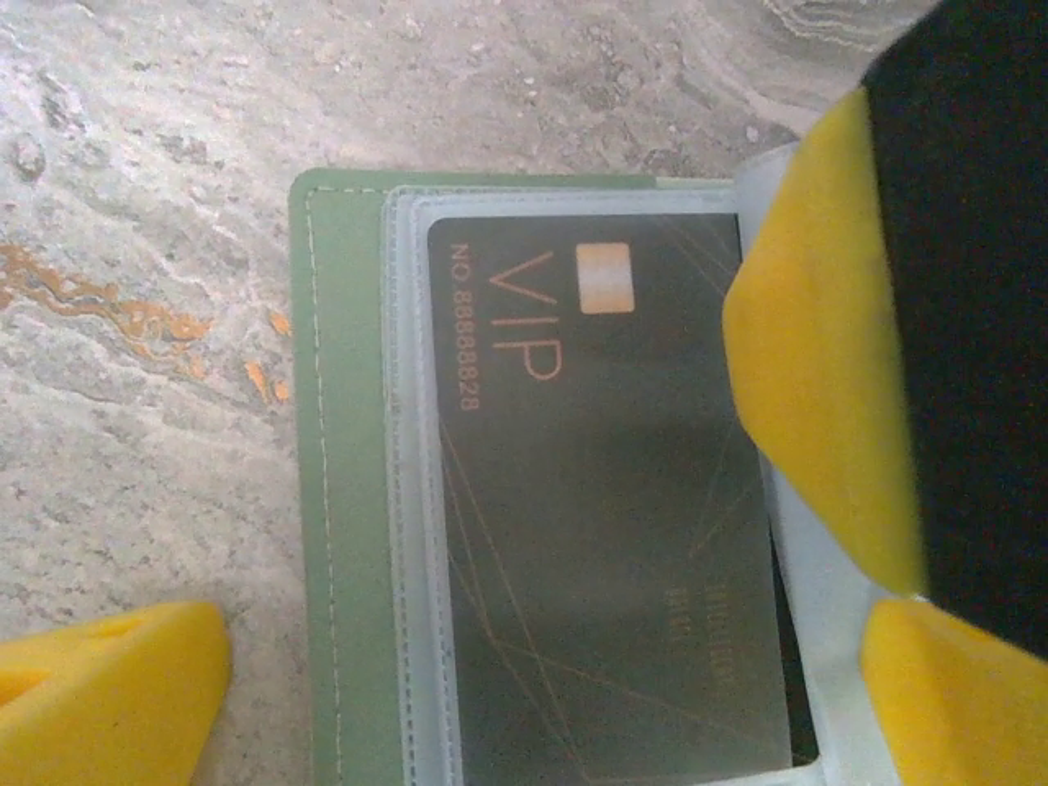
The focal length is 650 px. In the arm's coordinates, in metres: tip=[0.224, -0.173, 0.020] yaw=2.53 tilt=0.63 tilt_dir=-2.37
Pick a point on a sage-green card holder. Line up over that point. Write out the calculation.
Sage-green card holder: at (346, 493)
Where the gripper would land: (541, 635)
Offset right in the picture ~ -0.029 m
Offset up in the picture ~ 0.021 m
Picture right, in the arm's axes = (cos(yaw), sin(yaw)) = (cos(2.53), sin(2.53)) = (-0.819, 0.574)
Picture up, in the arm's axes = (-sin(yaw), cos(yaw)) = (-0.574, -0.819)
Move = offset right * picture right + offset up * picture up = -0.029 * (-0.819, 0.574) + 0.021 * (-0.574, -0.819) = (0.012, -0.034) m
Target = tip + move = (0.224, -0.173) + (0.012, -0.034) = (0.236, -0.207) m
Distance to move = sqrt(0.012**2 + (-0.034)**2) = 0.036 m
Lined up before the move (within 0.02 m)? 0.036 >= 0.02, so no
